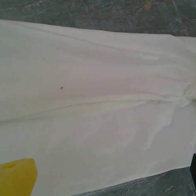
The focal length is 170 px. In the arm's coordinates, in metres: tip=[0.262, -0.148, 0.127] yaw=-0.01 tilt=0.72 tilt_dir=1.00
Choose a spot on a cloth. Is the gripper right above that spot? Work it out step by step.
Cloth: pixel (105, 105)
Going straight down, the gripper lands at: (74, 142)
Gap right in the picture ≈ 0.038 m
Gap up in the picture ≈ 0.045 m
Picture right, in the arm's axes = (cos(yaw), sin(yaw)) = (cos(-0.01), sin(-0.01)) = (1.000, -0.010)
Picture up, in the arm's axes = (-sin(yaw), cos(yaw)) = (0.010, 1.000)
Move = gap right × picture right + gap up × picture up = 0.038 × (1.000, -0.010) + 0.045 × (0.010, 1.000) = (0.038, 0.045) m
New position = tip + move = (0.262, -0.148) + (0.038, 0.045) = (0.300, -0.103) m
Distance to move = √(0.038² + 0.045²) = 0.059 m
Lined up (within 0.02 m)? 0.059 ≥ 0.02, so no
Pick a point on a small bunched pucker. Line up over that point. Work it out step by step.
Small bunched pucker: pixel (194, 89)
Going straight down, the gripper lands at: (74, 142)
Gap right in the picture ≈ 0.193 m
Gap up in the picture ≈ 0.076 m
Picture right, in the arm's axes = (cos(yaw), sin(yaw)) = (cos(-0.01), sin(-0.01)) = (1.000, -0.010)
Picture up, in the arm's axes = (-sin(yaw), cos(yaw)) = (0.010, 1.000)
Move = gap right × picture right + gap up × picture up = 0.193 × (1.000, -0.010) + 0.076 × (0.010, 1.000) = (0.194, 0.074) m
New position = tip + move = (0.262, -0.148) + (0.194, 0.074) = (0.456, -0.074) m
Distance to move = √(0.194² + 0.074²) = 0.208 m
Lined up already (within 0.02 m)? 0.208 ≥ 0.02, so no
